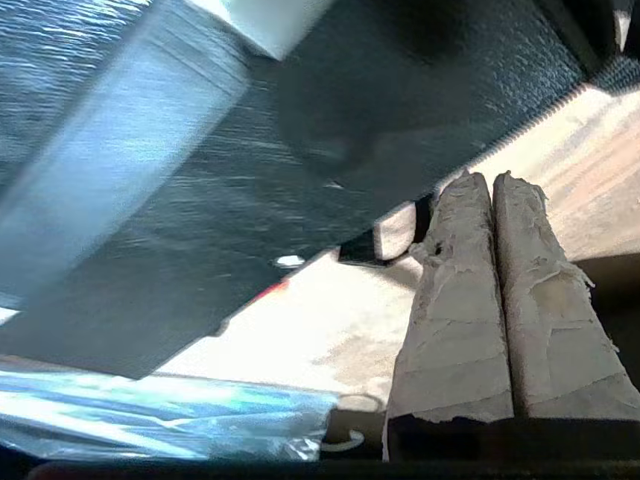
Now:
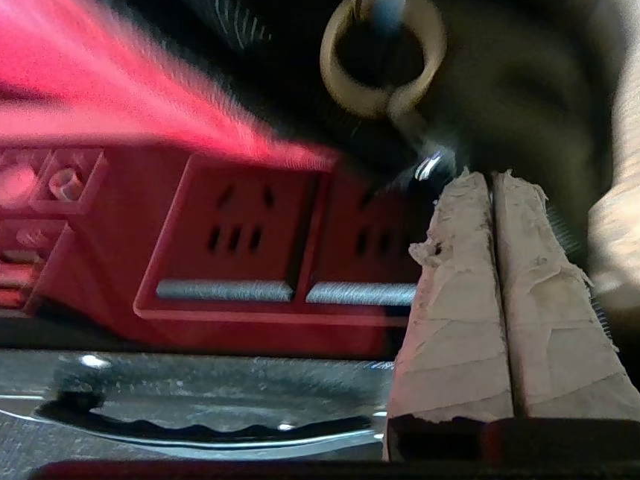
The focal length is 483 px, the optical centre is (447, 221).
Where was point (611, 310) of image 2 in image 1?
hidden
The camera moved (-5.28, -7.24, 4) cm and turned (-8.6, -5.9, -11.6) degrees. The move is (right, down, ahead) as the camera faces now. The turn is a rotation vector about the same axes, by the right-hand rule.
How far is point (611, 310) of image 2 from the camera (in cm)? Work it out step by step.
Same point in image 1: hidden, so can't triangulate
Estimated depth ≈ 47.1 cm
